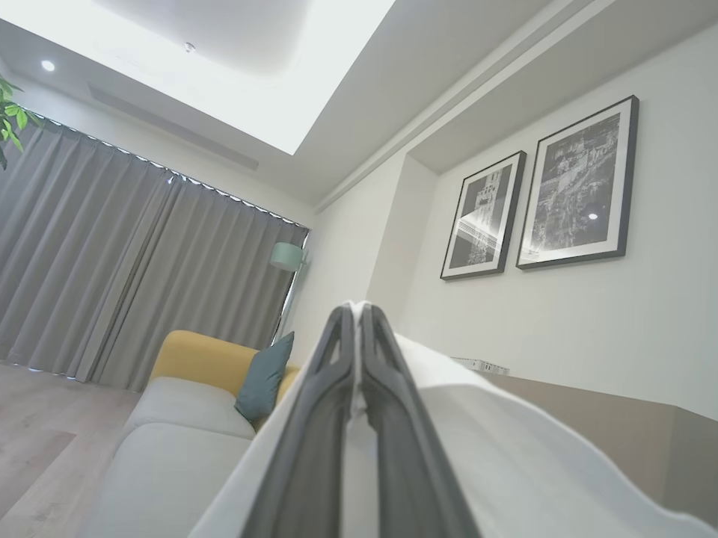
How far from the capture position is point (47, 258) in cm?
304.4

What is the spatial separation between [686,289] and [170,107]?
3.643m

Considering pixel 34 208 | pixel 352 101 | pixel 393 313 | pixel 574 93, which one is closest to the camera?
pixel 574 93

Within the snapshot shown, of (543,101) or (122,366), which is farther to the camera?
(122,366)

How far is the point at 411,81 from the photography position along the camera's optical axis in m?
2.222

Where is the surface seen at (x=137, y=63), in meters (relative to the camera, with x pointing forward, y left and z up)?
(2.850, 1.735, 1.616)

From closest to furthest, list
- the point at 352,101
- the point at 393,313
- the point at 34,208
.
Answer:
1. the point at 393,313
2. the point at 352,101
3. the point at 34,208

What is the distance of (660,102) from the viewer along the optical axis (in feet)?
4.110

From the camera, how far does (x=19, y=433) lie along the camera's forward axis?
1661mm

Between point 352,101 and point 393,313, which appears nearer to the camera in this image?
point 393,313

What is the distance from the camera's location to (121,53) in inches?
110.39

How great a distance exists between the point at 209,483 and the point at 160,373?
6.283 ft

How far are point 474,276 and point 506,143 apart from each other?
2.504 feet

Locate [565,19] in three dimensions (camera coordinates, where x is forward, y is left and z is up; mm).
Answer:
(1507, -846, 1025)

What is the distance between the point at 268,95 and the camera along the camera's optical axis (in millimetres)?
2795

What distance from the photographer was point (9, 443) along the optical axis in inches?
60.38

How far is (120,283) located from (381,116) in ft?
8.790

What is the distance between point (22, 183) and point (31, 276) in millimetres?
822

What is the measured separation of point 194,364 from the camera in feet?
8.703

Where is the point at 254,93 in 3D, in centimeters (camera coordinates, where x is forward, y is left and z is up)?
(282.0, 79.6, 134.5)

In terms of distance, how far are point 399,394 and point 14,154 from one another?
4.340 meters

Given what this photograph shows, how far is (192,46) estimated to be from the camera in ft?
8.435
